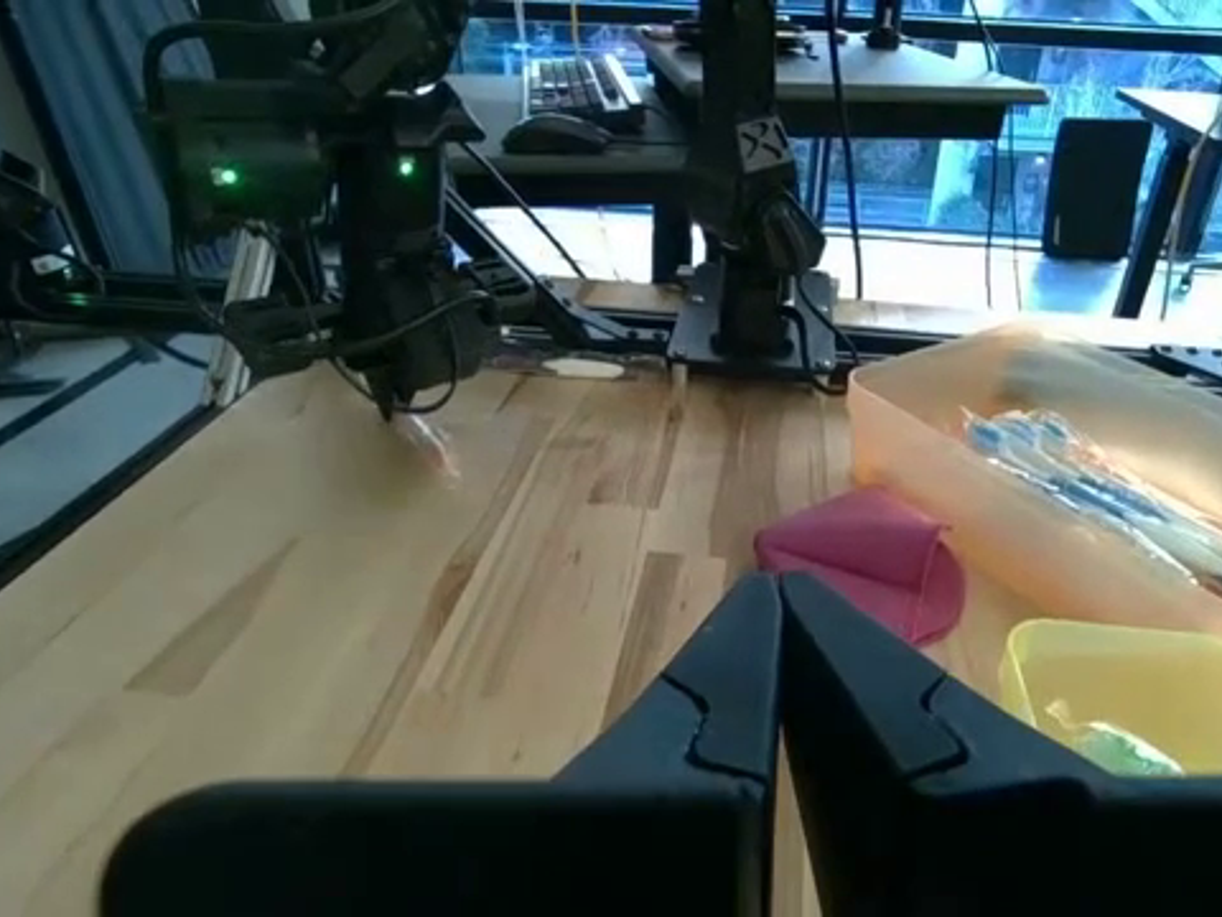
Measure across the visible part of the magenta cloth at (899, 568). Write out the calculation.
Real size ≈ 9.8 cm
Opposite edges: (795, 516), (964, 600)
Size in pixels = √((964 - 795)² + (600 - 516)²) = 189 px
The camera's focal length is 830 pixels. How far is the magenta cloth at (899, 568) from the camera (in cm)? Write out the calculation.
Depth = focal length × real size / size in pixels = 830 × 9.8 / 189 = 43.0 cm
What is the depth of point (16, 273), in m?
0.669
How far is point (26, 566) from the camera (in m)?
0.421
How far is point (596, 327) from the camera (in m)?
0.639
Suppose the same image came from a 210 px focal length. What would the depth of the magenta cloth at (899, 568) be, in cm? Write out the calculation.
Depth = focal length × real size / size in pixels = 210 × 9.8 / 189 = 10.9 cm
